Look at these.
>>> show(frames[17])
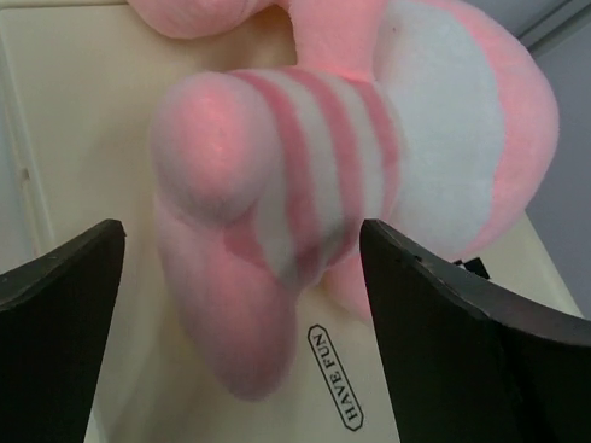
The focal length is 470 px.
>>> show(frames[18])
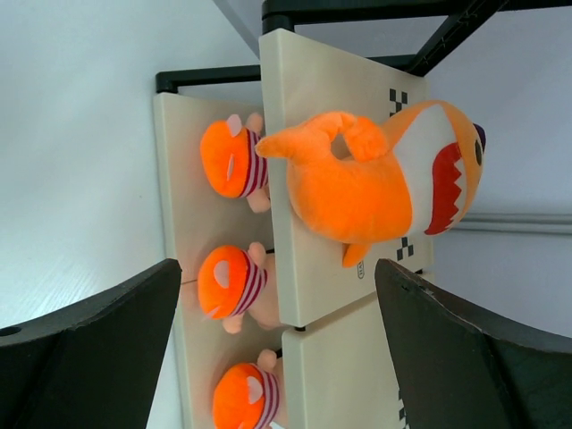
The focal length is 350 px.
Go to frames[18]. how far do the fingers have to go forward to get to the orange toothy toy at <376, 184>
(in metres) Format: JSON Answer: {"answer_m": 0.095}
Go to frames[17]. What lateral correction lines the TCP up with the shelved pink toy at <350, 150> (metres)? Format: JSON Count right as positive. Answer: {"right_m": 0.035}
